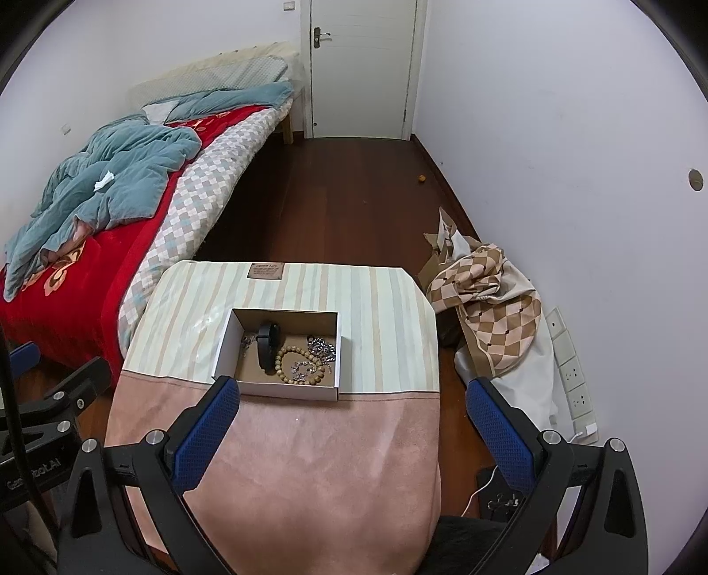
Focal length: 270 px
Point column 306, row 315 — depth?
Answer: Around 0.42 meters.
Which is farther from the spot the photo was taken from, point column 444, row 277 or point column 263, row 274?
Answer: Point column 444, row 277 lies farther out.
Which is more close to camera, point column 125, row 345 or point column 377, row 78?
Answer: Point column 125, row 345 is the nearer one.
Estimate the distance from the camera to point column 319, row 201.
Answer: Roughly 1.47 meters.
